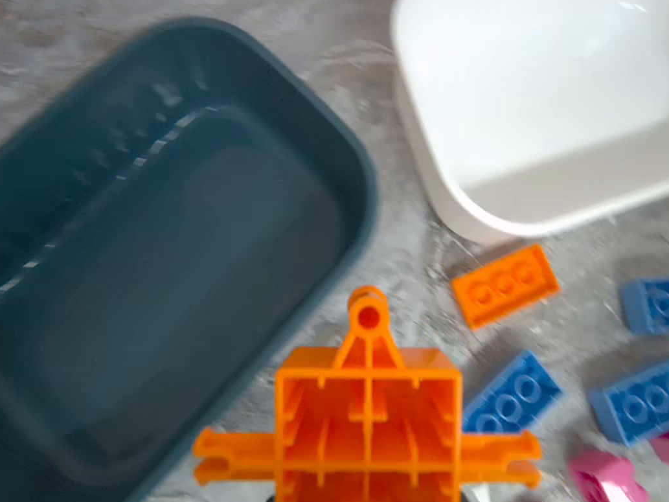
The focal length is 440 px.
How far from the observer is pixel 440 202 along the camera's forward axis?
0.26 metres

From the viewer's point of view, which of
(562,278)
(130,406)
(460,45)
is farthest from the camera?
(460,45)

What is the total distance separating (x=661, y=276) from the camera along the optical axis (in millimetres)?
288

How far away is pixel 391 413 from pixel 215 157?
24.6 cm

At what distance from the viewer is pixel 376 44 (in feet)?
1.05

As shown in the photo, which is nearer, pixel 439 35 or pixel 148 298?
pixel 148 298

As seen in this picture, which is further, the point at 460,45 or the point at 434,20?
the point at 460,45

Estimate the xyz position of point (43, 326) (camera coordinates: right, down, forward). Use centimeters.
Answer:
(-17.1, 4.2, 26.8)

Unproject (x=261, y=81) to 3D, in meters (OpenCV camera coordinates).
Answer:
(-0.041, -0.091, 0.260)

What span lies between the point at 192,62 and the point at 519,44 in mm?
228

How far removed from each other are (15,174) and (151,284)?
0.279 ft

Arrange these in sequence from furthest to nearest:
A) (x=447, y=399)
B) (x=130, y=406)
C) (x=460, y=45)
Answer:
(x=460, y=45) → (x=130, y=406) → (x=447, y=399)

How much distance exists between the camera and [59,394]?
26.0cm

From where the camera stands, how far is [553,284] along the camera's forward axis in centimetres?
27.4

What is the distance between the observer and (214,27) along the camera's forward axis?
24.4 cm

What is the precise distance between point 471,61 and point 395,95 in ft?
0.20

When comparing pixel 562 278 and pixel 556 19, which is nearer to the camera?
pixel 562 278

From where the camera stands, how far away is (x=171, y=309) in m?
0.27

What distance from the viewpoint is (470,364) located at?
0.27 metres

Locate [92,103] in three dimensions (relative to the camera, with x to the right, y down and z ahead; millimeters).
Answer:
(-128, -73, 245)

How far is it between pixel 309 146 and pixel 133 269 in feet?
0.42

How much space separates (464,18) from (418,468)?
0.980 feet

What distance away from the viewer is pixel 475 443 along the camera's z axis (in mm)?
75
